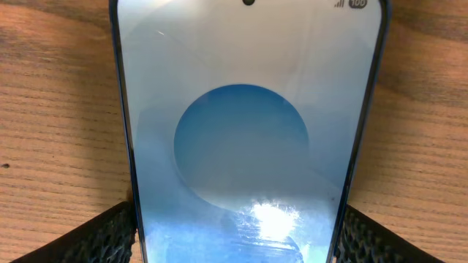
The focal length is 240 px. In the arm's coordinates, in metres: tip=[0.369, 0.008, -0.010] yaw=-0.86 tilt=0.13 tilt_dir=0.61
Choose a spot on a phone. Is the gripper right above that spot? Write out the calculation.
Phone: at (247, 72)
Going straight down, the gripper lands at: (233, 215)
Offset right in the image: about 0.004 m
Offset up in the image: about 0.057 m
Image right, in the arm's axes = (cos(yaw), sin(yaw)) = (cos(-0.86), sin(-0.86)) = (0.652, -0.758)
Image up, in the arm's axes = (-sin(yaw), cos(yaw)) = (0.758, 0.652)
Move = offset right * image right + offset up * image up = 0.004 * (0.652, -0.758) + 0.057 * (0.758, 0.652) = (0.046, 0.034) m
New position = tip + move = (0.369, 0.008) + (0.046, 0.034) = (0.415, 0.042) m
Length of the move = sqrt(0.046^2 + 0.034^2) = 0.057 m
Lined up (within 0.02 m)? 0.057 >= 0.02, so no
